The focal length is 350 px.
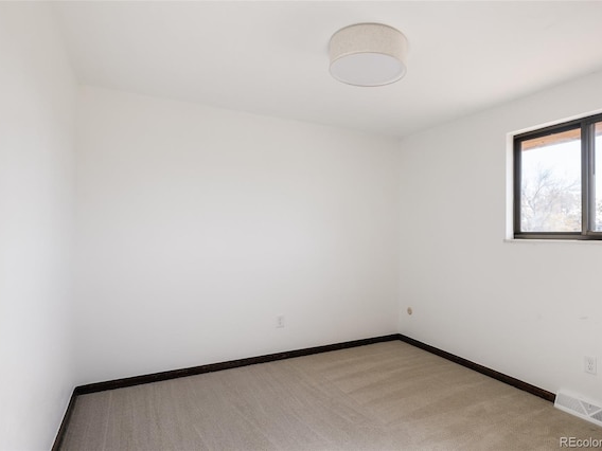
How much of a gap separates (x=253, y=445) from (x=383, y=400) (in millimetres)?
1086

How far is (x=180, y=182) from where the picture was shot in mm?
3076

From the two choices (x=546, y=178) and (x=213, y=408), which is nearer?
(x=213, y=408)

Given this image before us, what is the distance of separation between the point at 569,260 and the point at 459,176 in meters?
1.24

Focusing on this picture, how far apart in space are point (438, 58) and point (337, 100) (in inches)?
37.9

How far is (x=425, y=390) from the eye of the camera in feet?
9.51

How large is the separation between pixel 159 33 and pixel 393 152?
3048 millimetres

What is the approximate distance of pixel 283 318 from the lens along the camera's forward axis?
3.57 metres

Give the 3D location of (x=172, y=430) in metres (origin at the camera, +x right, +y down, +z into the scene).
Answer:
(-0.84, 1.33, 2.24)

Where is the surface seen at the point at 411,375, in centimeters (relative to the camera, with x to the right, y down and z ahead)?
(100, 136, 319)

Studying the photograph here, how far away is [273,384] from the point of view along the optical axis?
2921 millimetres

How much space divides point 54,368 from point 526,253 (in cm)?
354

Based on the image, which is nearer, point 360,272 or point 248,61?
point 248,61

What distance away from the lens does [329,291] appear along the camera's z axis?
3.86 m

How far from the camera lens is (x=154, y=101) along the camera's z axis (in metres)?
2.97

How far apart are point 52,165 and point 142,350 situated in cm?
170

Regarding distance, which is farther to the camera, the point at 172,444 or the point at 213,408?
the point at 213,408

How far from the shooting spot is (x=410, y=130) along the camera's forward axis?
13.3 ft

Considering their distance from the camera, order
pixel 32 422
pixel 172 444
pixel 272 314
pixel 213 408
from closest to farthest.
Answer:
1. pixel 32 422
2. pixel 172 444
3. pixel 213 408
4. pixel 272 314

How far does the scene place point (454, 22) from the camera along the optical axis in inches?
77.4

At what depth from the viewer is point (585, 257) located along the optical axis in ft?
8.60

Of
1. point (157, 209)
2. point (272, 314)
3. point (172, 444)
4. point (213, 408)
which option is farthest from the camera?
point (272, 314)

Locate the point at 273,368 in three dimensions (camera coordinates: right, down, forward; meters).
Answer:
(-0.26, 1.35, 3.26)
